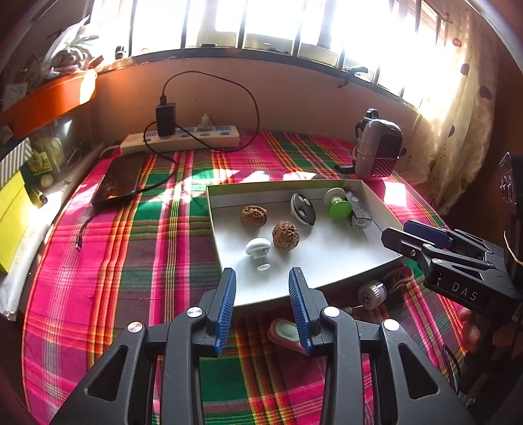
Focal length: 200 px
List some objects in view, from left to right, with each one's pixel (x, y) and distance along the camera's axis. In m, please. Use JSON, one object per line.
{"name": "black smartphone", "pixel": [119, 185], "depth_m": 0.243}
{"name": "black power adapter", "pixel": [165, 113], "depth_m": 0.323}
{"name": "white power strip", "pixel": [220, 136], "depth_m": 0.370}
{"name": "brown walnut", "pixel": [252, 216], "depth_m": 0.217}
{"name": "white mushroom-shaped knob", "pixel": [258, 248], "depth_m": 0.187}
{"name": "pink and white plastic object", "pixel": [281, 331], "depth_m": 0.132}
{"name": "brown walnut", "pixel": [286, 236], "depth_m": 0.198}
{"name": "black and white oval device", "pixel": [301, 208], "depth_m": 0.242}
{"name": "white shallow box", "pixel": [329, 251], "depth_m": 0.223}
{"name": "green and white knob", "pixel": [335, 198], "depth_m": 0.261}

